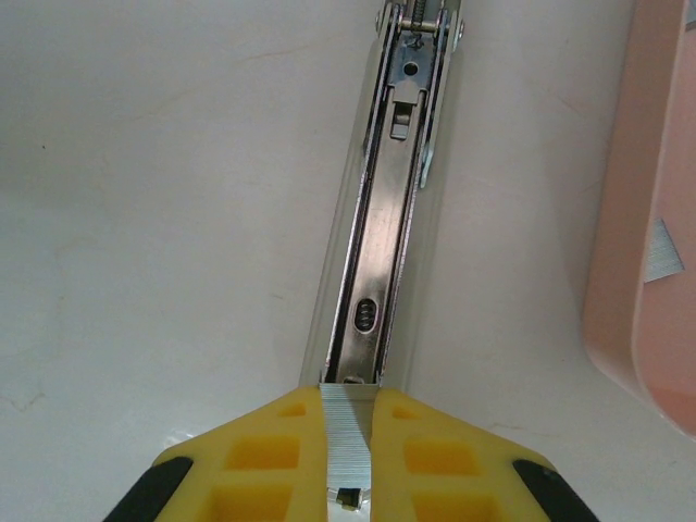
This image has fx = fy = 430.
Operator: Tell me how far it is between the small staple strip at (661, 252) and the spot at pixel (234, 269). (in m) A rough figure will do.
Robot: It's about 0.14m.
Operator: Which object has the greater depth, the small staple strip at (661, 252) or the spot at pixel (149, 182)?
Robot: My answer is the spot at pixel (149, 182).
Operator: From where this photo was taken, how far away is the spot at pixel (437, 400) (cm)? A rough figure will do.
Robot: It's about 14cm away.
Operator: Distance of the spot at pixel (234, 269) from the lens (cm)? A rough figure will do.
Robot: Roughly 15cm.
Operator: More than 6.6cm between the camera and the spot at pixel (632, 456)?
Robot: yep
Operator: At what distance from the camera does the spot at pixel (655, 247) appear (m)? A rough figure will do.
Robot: Approximately 0.13m.
